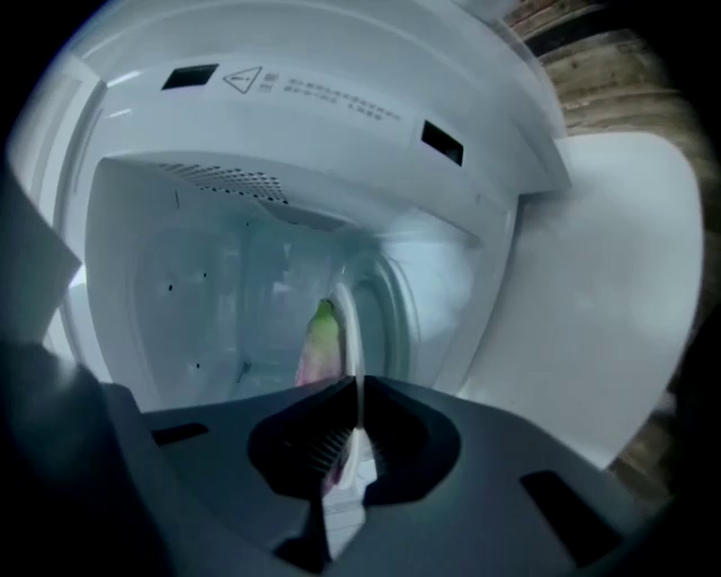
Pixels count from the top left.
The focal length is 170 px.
- Of pixel 423,334 and pixel 237,349, which lies nearer to the camera? Reply in plain English.
- Pixel 423,334, by the look of it.
- Find the depth of pixel 290,335. Reply in plain English.
- Its depth is about 28.8 centimeters.
- Tell me how far it is between pixel 237,349 and pixel 290,335. Reply in plain English.
- roughly 10.7 centimeters
- If you stretched a string from pixel 305,280 straight to pixel 272,292, how long would it be? Reply in plain English.
- 6.3 centimeters
- From this vantage point, how far off is pixel 272,292? Reply in plain English.
- It's about 26.8 centimeters away.
- Estimate how far from the lens pixel 294,299 is. Reply in plain English.
- I'd say 27.6 centimeters.
- Report the depth value at pixel 292,287. Reply in plain English.
- 27.1 centimeters.
- Depth reading at pixel 305,280? Reply in plain English.
- Its depth is about 27.2 centimeters.
